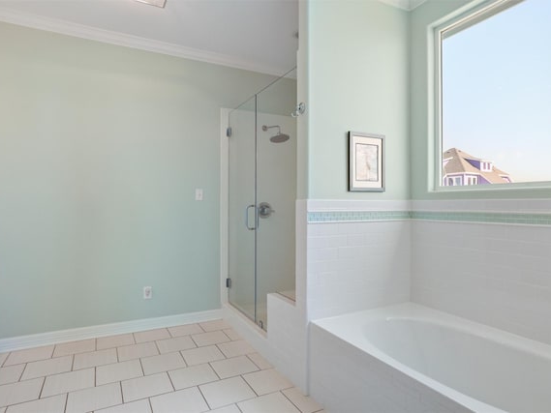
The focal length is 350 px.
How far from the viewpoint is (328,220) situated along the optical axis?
2.07 metres

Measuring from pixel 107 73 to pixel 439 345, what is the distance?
10.2 feet

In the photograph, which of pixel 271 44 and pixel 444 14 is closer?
pixel 444 14

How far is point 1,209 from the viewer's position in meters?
2.55

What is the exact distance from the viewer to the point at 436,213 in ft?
7.22

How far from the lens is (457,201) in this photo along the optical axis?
2.06m

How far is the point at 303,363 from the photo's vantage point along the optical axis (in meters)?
2.00

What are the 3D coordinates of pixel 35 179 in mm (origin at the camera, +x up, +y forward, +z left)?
(203, 2648, 1798)

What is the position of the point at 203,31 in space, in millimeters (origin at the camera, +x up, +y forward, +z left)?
(1418, 2820, 578)

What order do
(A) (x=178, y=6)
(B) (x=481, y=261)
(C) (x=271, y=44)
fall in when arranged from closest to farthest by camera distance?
(B) (x=481, y=261) < (A) (x=178, y=6) < (C) (x=271, y=44)

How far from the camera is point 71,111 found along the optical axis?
2.76m

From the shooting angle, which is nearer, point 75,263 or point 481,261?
point 481,261

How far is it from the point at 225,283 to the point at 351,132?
6.34 ft

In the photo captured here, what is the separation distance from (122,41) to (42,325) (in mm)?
2344

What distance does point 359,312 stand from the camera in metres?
2.14

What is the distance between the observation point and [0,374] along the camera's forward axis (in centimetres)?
222

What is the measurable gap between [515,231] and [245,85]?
103 inches

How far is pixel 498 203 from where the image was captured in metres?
1.85

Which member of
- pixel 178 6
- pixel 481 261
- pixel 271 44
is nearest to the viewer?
pixel 481 261

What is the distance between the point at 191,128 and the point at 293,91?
3.46 feet

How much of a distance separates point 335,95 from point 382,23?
669 millimetres

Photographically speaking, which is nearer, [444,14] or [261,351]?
[444,14]

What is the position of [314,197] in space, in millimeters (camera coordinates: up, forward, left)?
(51, 2020, -228)
